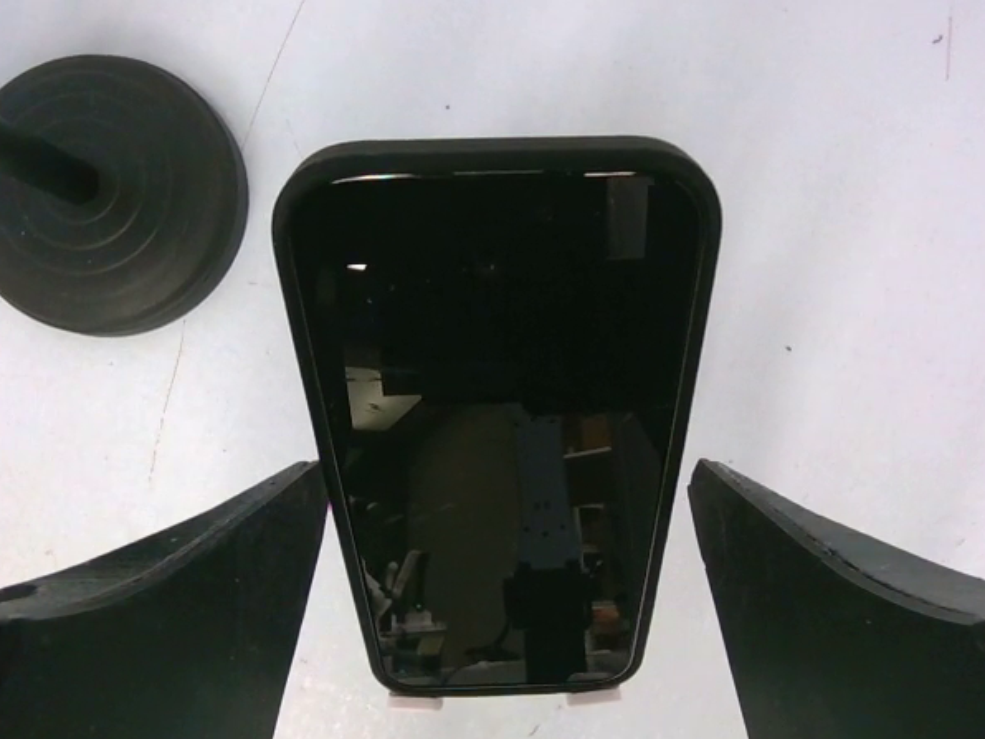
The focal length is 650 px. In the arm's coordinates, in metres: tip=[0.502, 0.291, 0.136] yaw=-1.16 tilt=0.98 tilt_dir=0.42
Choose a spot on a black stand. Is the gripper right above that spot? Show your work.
Black stand: at (113, 177)
Going straight down, the gripper lands at: (506, 474)
Offset right in the image ≈ -0.154 m
Offset up in the image ≈ 0.113 m
Image right, in the arm's axes = (cos(yaw), sin(yaw)) = (cos(-1.16), sin(-1.16)) = (0.399, -0.917)
Image up, in the arm's axes = (-sin(yaw), cos(yaw)) = (0.917, 0.399)
Move = offset right × image right + offset up × image up = -0.154 × (0.399, -0.917) + 0.113 × (0.917, 0.399) = (0.042, 0.186) m
Goal = tip + move = (0.502, 0.291) + (0.042, 0.186) = (0.544, 0.477) m
Length of the move = √(0.042² + 0.186²) = 0.191 m
Lined up (within 0.02 m)? 0.191 ≥ 0.02, so no
